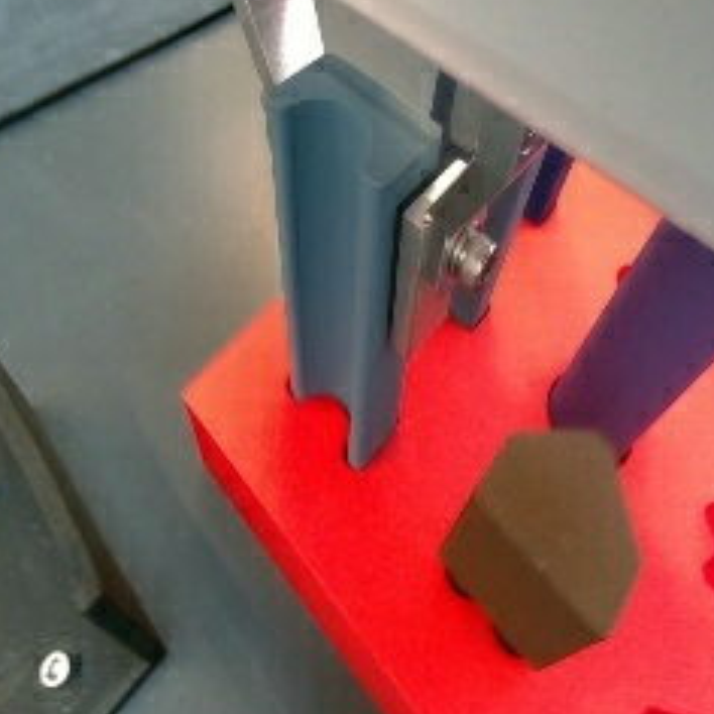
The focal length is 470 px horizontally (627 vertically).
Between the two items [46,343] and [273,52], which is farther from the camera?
[46,343]

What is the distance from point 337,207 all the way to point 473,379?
94 mm

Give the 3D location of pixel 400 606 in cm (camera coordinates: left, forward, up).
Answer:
(-1.5, 15.8, -6.3)

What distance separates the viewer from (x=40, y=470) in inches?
6.24

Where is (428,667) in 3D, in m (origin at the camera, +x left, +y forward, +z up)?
(-0.023, 0.150, -0.074)

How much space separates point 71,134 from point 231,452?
24.8 cm

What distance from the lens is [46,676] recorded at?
0.556 ft

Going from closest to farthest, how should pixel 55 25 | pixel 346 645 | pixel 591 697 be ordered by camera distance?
pixel 591 697
pixel 346 645
pixel 55 25

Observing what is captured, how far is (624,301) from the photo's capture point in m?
0.152

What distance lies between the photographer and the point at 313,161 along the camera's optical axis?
12.9 centimetres

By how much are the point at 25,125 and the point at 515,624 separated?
37.1cm

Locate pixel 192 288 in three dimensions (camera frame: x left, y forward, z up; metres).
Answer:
(0.095, 0.269, 0.029)

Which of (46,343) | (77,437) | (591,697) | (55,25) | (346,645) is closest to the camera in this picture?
(591,697)

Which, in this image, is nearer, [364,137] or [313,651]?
[364,137]

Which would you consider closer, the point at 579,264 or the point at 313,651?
the point at 313,651

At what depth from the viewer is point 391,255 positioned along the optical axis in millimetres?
121

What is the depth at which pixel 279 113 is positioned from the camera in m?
0.119

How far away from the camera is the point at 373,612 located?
15.6 cm

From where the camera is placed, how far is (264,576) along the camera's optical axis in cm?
20.6

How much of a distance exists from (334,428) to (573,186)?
0.171m

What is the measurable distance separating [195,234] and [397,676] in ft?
0.726

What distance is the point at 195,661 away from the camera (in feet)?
0.619

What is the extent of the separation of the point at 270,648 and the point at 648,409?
0.158 meters
